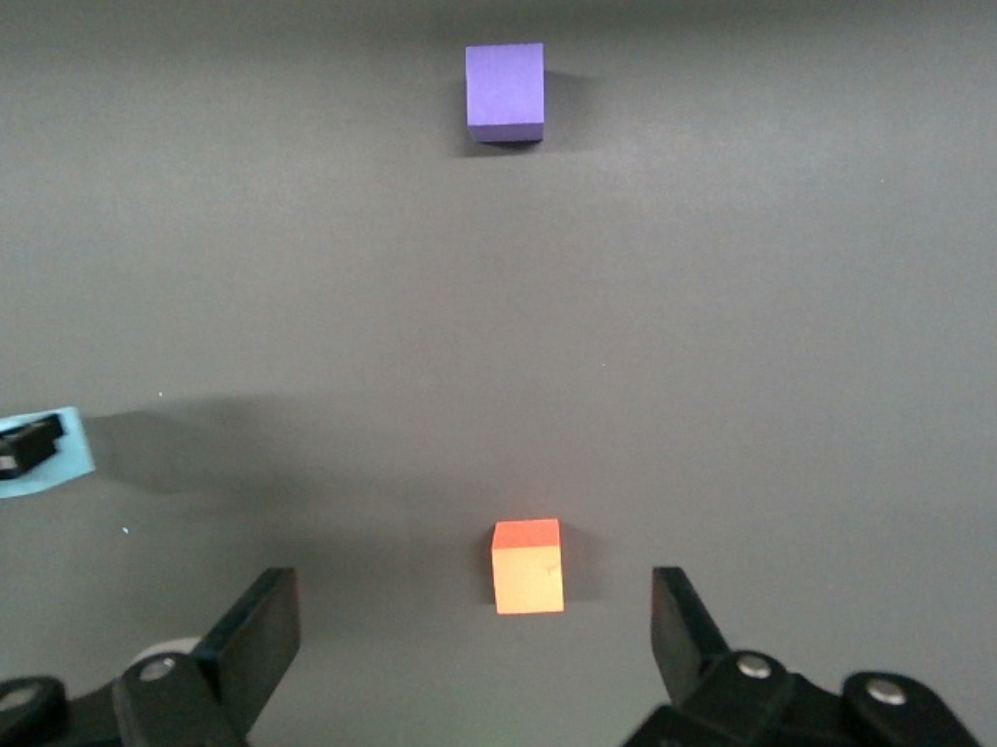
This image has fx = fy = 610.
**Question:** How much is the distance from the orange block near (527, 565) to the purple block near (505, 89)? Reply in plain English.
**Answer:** Close to 398 mm.

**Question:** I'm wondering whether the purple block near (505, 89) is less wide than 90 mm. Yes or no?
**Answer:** yes

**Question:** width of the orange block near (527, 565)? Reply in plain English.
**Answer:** That'd be about 60 mm.

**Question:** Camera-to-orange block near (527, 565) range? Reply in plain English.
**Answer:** That's 530 mm.

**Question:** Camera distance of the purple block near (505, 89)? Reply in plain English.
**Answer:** It's roughly 475 mm from the lens.

